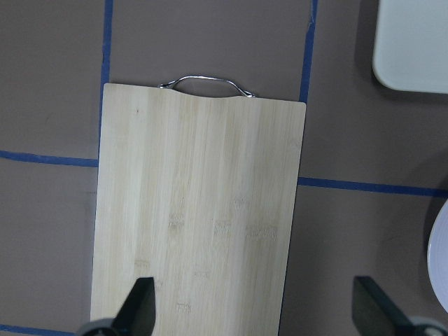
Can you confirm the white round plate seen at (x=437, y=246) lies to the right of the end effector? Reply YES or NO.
YES
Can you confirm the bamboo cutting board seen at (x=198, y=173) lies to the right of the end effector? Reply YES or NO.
NO
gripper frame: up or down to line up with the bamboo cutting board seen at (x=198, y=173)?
up
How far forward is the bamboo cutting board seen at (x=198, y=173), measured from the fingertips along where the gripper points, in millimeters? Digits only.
240
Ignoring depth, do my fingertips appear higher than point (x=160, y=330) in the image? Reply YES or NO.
YES
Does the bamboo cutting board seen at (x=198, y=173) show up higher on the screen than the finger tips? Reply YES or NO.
YES
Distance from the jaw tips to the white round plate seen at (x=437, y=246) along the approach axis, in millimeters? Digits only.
210
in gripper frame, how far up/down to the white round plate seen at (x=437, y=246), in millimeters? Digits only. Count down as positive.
56
